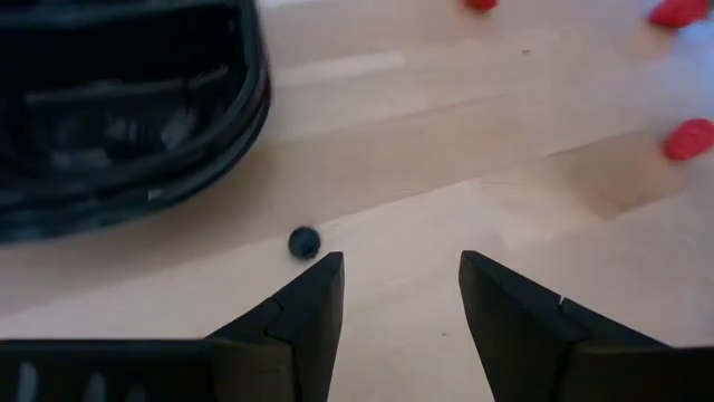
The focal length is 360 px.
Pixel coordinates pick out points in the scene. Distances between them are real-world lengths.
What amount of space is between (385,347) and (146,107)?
0.528 ft

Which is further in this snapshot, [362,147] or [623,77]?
[623,77]

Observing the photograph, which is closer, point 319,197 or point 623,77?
point 319,197

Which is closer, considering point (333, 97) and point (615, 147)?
point (333, 97)

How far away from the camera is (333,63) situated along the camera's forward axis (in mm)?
215

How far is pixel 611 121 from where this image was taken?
244 millimetres

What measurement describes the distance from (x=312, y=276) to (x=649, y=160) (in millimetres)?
257

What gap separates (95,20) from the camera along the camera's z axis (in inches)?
5.84

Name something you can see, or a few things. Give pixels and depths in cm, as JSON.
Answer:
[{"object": "small dark berry", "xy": [304, 241], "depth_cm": 16.9}]

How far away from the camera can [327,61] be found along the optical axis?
215 millimetres

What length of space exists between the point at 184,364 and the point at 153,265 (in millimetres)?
139

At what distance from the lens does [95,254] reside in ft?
0.496

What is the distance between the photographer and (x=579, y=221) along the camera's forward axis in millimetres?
209

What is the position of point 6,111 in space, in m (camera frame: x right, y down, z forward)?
(-0.155, -0.041, 0.157)

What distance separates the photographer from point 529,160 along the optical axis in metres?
0.218

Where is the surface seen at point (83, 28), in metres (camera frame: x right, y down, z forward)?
(-0.116, -0.074, 0.149)

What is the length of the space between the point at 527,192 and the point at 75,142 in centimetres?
23.2

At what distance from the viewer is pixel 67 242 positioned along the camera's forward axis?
0.495 feet
